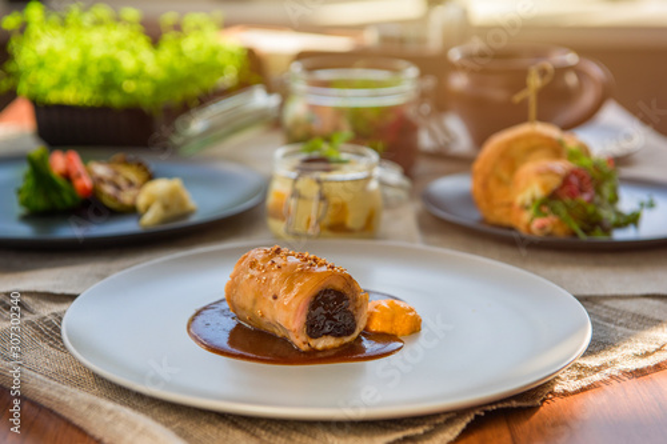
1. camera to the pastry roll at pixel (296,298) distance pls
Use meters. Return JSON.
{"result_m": 0.67}
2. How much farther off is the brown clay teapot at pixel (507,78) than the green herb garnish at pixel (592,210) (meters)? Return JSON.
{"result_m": 0.19}
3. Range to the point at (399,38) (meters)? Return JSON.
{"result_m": 1.36}
